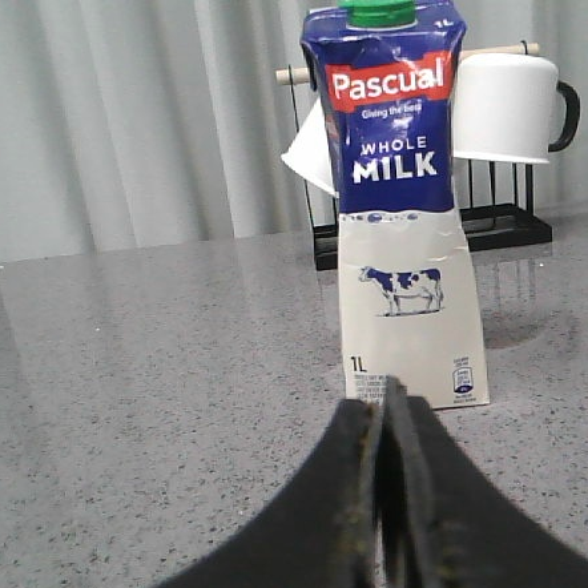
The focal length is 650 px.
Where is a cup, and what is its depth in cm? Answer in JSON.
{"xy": [504, 89], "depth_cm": 54.8}
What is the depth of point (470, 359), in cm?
33.1
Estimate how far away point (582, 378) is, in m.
0.362
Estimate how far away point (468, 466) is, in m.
0.089
